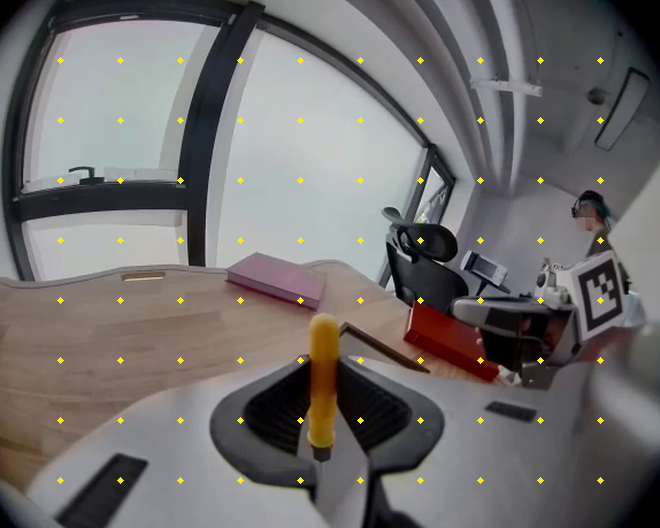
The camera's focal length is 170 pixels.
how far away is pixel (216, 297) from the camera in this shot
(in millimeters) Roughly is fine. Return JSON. {"value_mm": 326}
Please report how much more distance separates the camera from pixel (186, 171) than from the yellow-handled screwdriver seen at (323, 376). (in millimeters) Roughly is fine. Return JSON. {"value_mm": 383}
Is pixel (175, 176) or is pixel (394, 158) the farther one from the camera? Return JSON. {"value": "pixel (394, 158)"}
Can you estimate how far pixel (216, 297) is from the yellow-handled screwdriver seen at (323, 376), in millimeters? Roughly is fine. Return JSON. {"value_mm": 332}
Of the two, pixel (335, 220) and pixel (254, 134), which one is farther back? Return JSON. {"value": "pixel (335, 220)"}
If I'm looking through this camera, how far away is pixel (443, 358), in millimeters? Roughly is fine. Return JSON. {"value_mm": 325}
